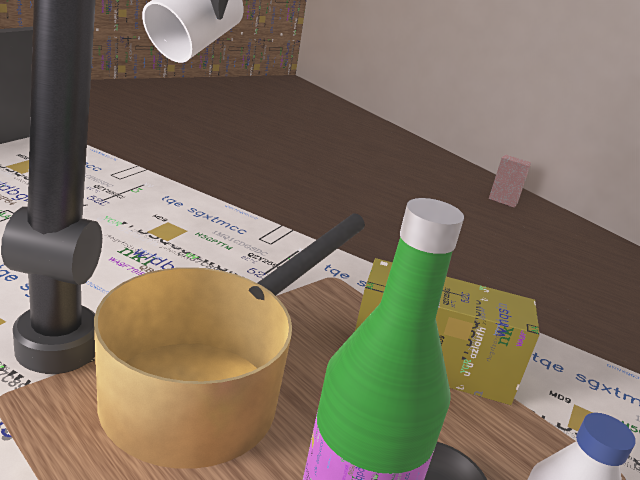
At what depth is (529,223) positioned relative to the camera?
8.755 ft

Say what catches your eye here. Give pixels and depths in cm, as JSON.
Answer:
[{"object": "pot", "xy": [197, 346], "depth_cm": 66.3}, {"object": "bottle", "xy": [391, 365], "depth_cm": 34.4}]

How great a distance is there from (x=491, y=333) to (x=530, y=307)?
62 mm

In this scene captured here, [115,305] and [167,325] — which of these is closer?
[115,305]

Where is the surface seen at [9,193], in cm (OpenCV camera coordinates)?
(-44.3, -6.6, 89.9)

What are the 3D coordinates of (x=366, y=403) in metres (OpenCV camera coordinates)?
(0.026, 0.090, 0.349)

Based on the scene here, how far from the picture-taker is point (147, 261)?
801 millimetres

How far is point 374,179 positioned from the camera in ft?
9.260

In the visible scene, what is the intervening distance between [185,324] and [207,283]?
0.054 metres

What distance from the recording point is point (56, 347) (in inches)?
22.98

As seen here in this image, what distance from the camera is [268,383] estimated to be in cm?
53.0

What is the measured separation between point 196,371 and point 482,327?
290 millimetres

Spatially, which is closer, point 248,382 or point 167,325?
point 248,382

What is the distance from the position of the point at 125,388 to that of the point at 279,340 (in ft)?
0.507

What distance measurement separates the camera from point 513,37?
293.9 centimetres

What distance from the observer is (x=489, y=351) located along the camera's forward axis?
25.41 inches

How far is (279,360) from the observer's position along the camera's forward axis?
531mm

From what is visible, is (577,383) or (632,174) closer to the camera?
(577,383)
